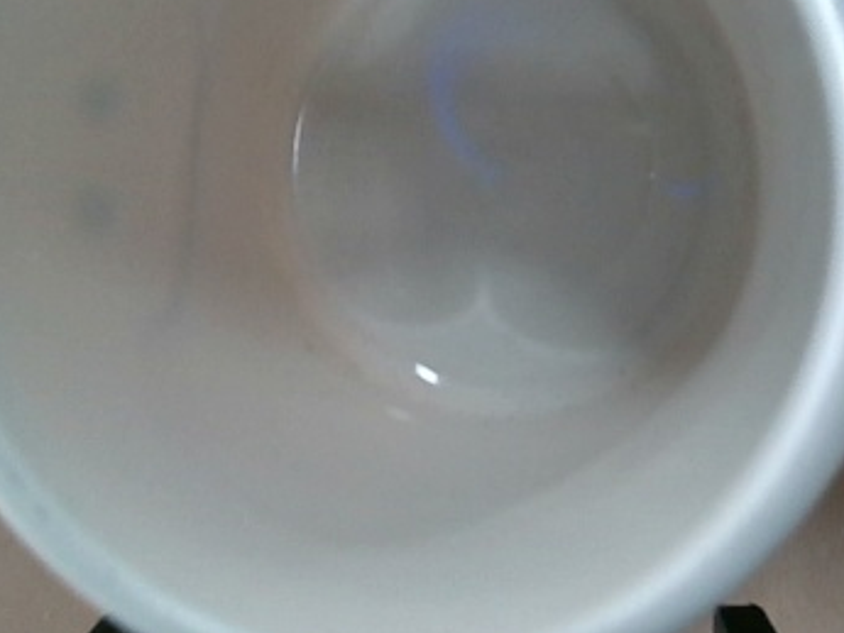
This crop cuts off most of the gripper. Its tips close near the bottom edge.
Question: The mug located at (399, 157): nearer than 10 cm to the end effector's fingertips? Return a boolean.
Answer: true

